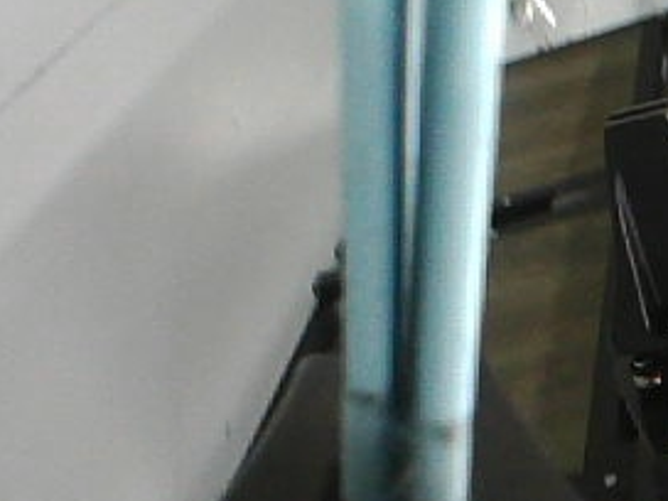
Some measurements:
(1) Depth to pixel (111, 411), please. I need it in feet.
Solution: 5 feet
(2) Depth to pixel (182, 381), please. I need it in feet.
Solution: 6 feet
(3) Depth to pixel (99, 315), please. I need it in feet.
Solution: 5 feet
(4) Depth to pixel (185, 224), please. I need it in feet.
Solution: 6 feet
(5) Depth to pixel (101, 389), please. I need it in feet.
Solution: 5 feet
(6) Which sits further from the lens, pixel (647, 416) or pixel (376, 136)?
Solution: pixel (647, 416)
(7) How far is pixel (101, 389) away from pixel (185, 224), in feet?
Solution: 1 foot
